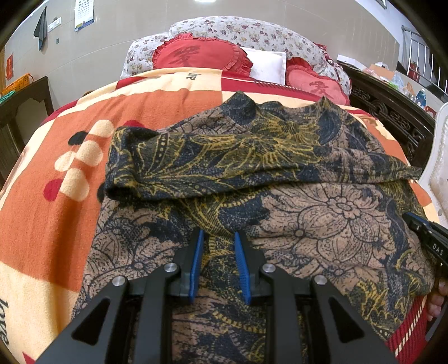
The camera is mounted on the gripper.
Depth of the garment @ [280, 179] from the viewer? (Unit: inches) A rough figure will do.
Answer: 5 inches
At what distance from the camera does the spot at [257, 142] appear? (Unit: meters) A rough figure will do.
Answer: 0.14 meters
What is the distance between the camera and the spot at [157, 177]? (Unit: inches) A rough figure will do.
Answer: 5 inches
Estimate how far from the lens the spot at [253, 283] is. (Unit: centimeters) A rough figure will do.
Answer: 7 centimeters
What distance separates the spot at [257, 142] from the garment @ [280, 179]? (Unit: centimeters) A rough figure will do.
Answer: 4 centimeters
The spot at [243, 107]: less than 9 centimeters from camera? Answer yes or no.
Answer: no
